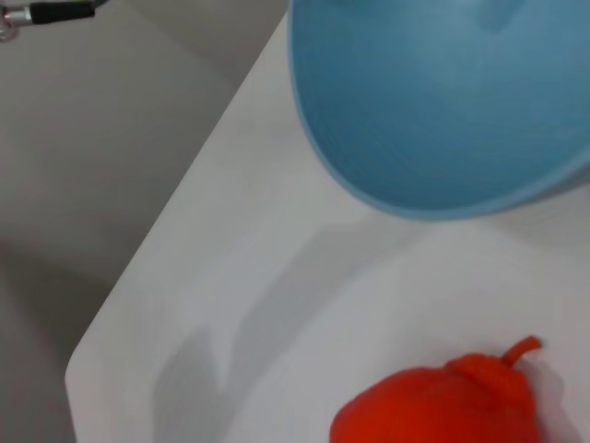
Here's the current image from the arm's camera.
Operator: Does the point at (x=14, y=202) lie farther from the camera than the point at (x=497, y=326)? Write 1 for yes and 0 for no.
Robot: 1
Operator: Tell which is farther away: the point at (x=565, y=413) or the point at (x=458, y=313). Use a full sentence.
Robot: Of the pair the point at (x=565, y=413) and the point at (x=458, y=313), the one farther out is the point at (x=458, y=313).
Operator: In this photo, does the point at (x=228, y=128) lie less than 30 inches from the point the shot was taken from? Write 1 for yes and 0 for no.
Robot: 1
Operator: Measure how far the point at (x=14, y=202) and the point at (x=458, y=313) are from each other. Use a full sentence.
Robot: The direct distance between the point at (x=14, y=202) and the point at (x=458, y=313) works out to 43.0 inches.
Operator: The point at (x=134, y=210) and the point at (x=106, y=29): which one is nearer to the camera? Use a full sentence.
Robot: Comparing the point at (x=134, y=210) and the point at (x=106, y=29), the smaller distance from the camera belongs to the point at (x=106, y=29).
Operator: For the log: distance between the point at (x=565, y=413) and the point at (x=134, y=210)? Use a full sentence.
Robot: The vector from the point at (x=565, y=413) to the point at (x=134, y=210) has a length of 44.6 inches.
